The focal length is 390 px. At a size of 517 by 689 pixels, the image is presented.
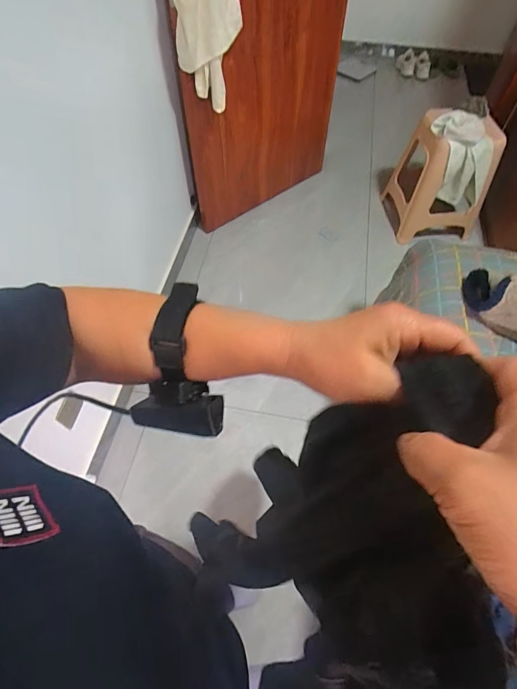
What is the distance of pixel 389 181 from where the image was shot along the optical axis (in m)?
1.870

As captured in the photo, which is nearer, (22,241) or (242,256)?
(22,241)

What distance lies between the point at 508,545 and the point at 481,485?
2.2 centimetres

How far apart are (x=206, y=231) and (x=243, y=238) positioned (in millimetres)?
185

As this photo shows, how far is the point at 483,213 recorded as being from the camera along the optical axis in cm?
168.9

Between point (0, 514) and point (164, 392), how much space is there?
0.131 m

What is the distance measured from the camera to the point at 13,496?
0.636ft

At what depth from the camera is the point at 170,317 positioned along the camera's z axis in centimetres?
28.8

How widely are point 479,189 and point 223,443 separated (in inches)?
56.33

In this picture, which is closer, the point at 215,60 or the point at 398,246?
the point at 215,60

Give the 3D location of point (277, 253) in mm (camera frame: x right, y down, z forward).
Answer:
(92, -452, 1909)

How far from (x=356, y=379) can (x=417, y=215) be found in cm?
169.8

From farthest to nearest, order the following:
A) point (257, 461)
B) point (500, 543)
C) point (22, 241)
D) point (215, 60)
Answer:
1. point (215, 60)
2. point (257, 461)
3. point (22, 241)
4. point (500, 543)

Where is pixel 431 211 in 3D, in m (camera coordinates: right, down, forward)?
(0.740, -0.571, 1.649)

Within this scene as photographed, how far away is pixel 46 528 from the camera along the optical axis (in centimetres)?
19.4

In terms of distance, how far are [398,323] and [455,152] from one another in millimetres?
1555

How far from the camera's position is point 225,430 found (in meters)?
1.329

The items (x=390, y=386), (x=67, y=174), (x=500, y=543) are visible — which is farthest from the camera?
(x=67, y=174)

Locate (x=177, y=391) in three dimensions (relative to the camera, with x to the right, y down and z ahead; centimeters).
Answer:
(-6.2, 3.6, 29.2)

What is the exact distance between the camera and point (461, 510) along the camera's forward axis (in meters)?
0.157

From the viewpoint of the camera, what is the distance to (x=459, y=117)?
1405mm

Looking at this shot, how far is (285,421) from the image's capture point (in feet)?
4.418

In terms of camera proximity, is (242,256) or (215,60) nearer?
(215,60)
